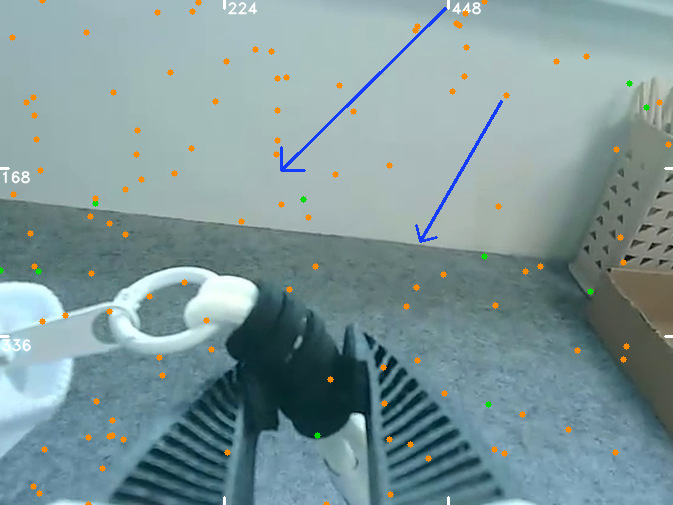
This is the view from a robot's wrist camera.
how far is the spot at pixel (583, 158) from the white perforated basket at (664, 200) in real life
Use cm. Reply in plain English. I get 8.5 cm.
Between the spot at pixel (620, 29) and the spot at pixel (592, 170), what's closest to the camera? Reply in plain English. Pretty sure it's the spot at pixel (620, 29).
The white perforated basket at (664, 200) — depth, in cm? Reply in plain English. 45.1 cm, roughly.
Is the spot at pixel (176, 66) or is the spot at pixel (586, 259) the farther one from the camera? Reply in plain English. The farther one is the spot at pixel (586, 259).
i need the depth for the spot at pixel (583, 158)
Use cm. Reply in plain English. Close to 50.9 cm.
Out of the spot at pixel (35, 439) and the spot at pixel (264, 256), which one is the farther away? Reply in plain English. The spot at pixel (264, 256) is farther.
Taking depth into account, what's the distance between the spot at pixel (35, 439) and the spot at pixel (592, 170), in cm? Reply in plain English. The distance is about 49.7 cm.
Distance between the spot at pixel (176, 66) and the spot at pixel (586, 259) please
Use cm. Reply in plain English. About 40.2 cm.
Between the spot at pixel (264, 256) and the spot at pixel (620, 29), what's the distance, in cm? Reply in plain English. Just about 35.6 cm.
